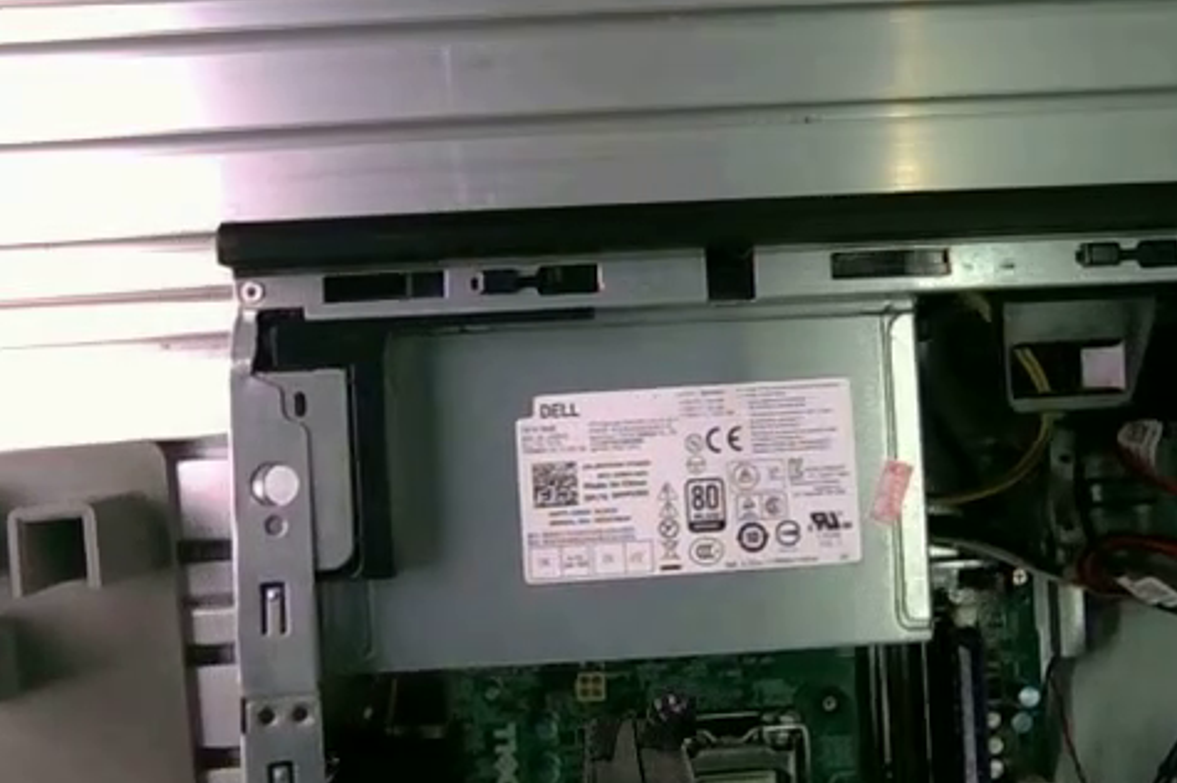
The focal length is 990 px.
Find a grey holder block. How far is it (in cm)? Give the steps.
Pixel: (95, 541)
Opposite edges: (10, 553), (153, 537)
Size in the image = sqrt((153 - 10)**2 + (553 - 537)**2) = 144 px
Physical size ~ 4.8 cm
Distance = focal length * physical size / size in the image = 990 * 4.8 / 144 = 33.0 cm
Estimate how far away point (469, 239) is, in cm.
21.4
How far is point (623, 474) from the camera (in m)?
0.224
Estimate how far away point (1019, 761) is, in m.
0.357
